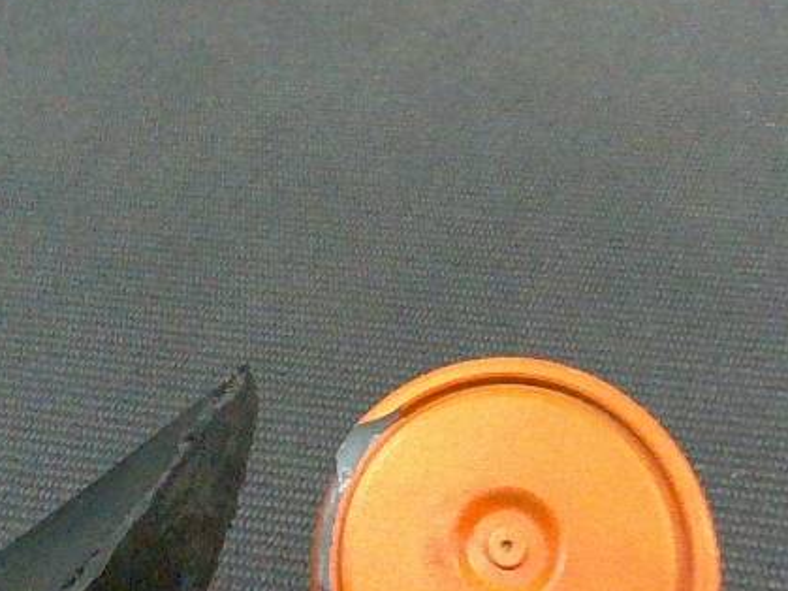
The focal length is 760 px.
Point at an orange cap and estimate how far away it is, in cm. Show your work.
Location: (516, 518)
Opposite edges: (322, 512), (709, 512)
Size in pixels = 709 - 322 = 387 px
Physical size: about 4.4 cm
Depth = focal length * physical size / size in pixels = 760 * 4.4 / 387 = 8.6 cm
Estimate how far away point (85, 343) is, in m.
0.191
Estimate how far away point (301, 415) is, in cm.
17.7
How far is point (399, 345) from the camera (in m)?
0.187
